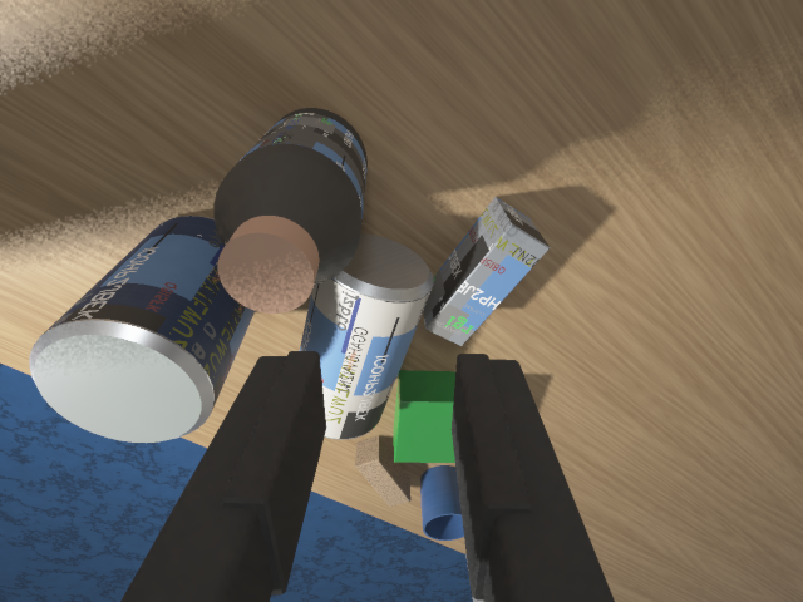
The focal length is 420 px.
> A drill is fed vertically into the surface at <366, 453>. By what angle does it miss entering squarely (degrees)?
90
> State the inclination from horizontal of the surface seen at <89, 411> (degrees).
0
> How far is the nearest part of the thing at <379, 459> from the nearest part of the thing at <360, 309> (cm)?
7.0
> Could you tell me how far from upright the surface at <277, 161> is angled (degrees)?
32
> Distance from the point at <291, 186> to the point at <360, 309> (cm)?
8.4
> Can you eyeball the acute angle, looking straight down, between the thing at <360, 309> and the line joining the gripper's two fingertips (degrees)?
74
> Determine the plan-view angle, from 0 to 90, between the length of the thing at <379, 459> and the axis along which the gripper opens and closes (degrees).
67
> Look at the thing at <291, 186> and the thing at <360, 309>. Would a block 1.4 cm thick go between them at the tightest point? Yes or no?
no
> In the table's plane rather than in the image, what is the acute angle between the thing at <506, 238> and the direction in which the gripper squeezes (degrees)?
58
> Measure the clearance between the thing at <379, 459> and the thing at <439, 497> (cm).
1.0
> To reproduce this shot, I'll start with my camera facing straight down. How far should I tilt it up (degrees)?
35
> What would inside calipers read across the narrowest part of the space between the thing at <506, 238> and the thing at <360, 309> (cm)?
0.5
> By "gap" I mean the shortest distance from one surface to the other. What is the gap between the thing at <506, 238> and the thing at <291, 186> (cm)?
7.0
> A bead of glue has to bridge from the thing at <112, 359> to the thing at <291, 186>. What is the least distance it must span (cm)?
3.6
